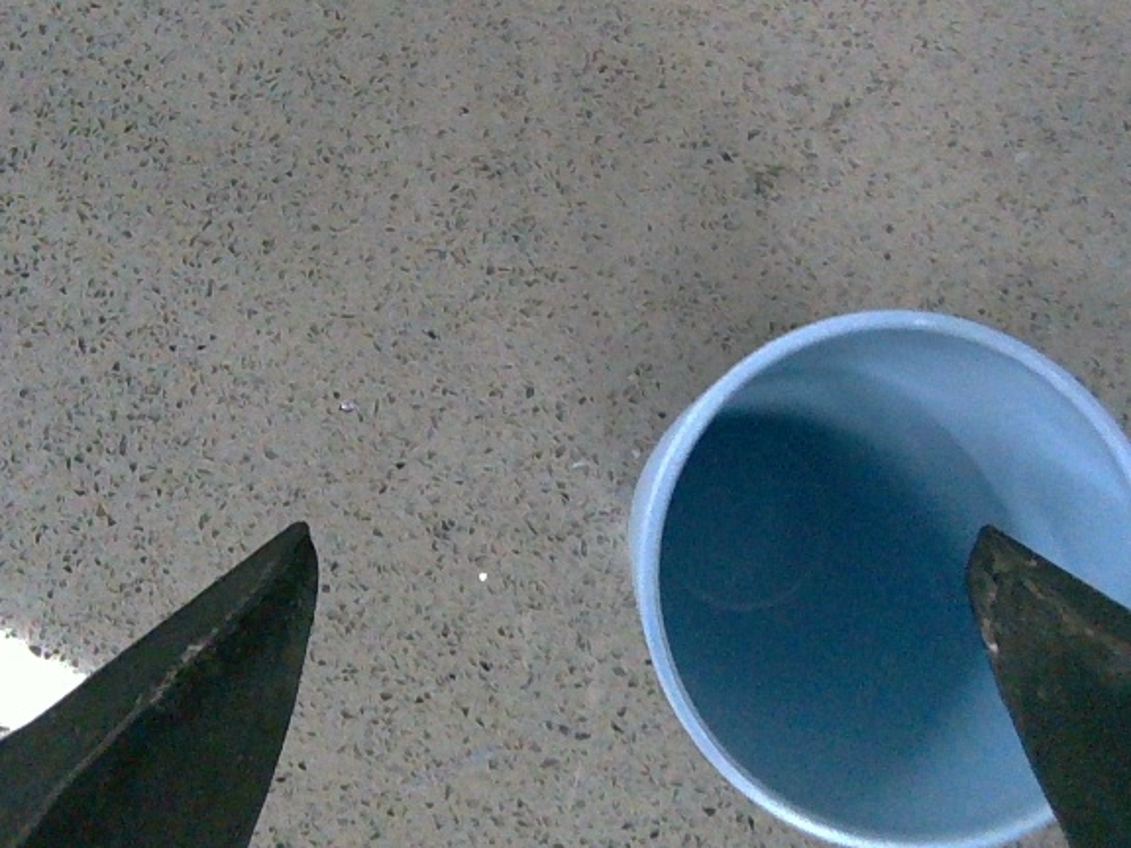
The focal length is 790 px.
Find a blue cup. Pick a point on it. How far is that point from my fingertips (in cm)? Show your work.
Where the fingertips would meet: pixel (633, 553), depth ≈ 10.2 cm
Blue cup: pixel (1037, 417), depth ≈ 12.4 cm
Ahead = object depth − fingertip depth = 12.4 − 10.2 = 2.2 cm
Right of the fingertips ≈ 6.6 cm
Down from the fingertips ≈ -1.7 cm
Distance = √(ahead² + right² + down²) = √(2.2² + 6.6² + (-1.7)²) = 7.2 cm
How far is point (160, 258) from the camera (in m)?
0.223
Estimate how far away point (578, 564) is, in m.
0.211
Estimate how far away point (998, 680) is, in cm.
9.4
